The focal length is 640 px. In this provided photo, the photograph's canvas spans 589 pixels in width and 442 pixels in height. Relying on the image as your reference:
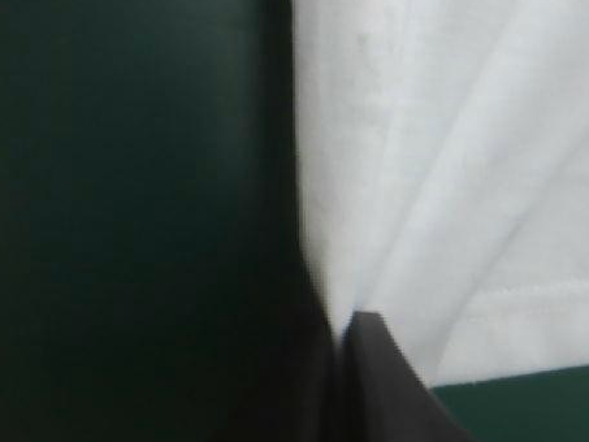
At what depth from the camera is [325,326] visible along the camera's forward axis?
0.108 metres

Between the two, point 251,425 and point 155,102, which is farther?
point 155,102

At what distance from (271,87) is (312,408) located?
0.077 meters

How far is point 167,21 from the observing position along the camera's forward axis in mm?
134

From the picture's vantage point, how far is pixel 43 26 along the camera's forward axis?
0.426 ft

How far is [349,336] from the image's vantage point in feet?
0.347

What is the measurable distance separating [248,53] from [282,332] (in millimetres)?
64

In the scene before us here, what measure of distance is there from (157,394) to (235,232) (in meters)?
0.041

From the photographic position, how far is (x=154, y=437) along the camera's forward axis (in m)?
0.152

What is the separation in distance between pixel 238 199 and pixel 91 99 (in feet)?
0.120

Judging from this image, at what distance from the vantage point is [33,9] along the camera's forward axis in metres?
0.128

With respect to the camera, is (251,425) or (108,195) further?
(108,195)

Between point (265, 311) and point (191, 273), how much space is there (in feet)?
0.063

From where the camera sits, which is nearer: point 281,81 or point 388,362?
point 388,362

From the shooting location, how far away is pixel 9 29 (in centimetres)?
12.9

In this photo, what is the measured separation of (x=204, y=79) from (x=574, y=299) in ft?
0.361

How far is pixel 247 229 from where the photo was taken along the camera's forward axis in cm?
14.6

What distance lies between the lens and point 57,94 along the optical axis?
0.133 metres

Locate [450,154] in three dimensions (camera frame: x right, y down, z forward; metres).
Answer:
(0.037, -0.016, 0.150)

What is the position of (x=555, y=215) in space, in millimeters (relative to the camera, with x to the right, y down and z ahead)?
(68, -1, 164)

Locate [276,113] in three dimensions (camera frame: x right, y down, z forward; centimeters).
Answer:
(-0.4, -2.4, 14.1)
